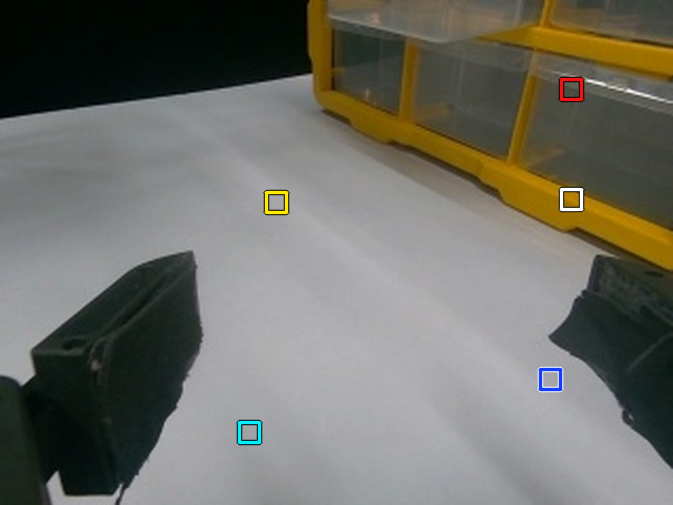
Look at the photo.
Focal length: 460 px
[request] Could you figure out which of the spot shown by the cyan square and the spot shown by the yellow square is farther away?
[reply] the spot shown by the yellow square
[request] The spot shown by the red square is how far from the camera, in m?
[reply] 0.284 m
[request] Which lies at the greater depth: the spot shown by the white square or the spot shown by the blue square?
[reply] the spot shown by the white square
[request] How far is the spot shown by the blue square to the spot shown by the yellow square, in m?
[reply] 0.217 m
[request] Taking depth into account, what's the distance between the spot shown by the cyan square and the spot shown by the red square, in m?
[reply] 0.272 m
